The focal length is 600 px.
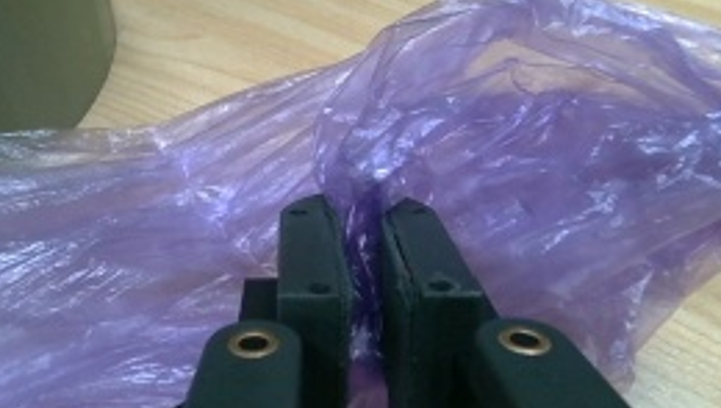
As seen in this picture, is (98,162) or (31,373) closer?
(31,373)

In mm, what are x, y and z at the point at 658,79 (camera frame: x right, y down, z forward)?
(76, -32, 163)

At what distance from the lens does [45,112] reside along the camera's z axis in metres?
0.151

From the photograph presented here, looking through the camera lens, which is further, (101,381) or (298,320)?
(101,381)

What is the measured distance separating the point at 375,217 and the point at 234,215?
0.146 feet

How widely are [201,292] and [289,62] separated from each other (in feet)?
0.302

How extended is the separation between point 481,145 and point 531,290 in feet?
0.126

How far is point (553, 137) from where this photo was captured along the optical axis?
0.141 meters

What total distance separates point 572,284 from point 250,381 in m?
0.074

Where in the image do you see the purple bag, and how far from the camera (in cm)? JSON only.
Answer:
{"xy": [131, 267], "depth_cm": 12.3}

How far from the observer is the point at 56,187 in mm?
142

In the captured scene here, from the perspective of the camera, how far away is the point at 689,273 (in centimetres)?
12.8

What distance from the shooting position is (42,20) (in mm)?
142

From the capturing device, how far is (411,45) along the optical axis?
0.165m

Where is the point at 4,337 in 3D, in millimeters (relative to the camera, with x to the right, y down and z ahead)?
(-65, 25, 105)

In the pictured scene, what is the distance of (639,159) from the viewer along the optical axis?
0.136m

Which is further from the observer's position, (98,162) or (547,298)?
(98,162)

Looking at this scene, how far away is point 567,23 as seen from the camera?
174mm
